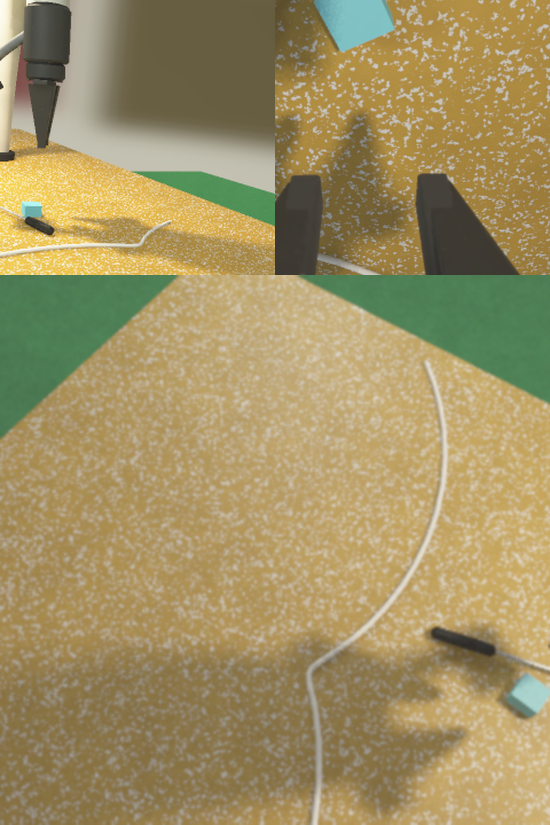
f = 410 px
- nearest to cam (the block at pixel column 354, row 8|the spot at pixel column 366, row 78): the block at pixel column 354, row 8
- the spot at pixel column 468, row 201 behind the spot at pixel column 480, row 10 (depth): 82 millimeters
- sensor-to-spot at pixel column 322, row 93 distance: 203 millimeters
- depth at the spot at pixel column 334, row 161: 233 millimeters
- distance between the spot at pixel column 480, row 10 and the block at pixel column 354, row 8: 59 millimeters
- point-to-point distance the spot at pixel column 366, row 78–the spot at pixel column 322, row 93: 23 millimeters
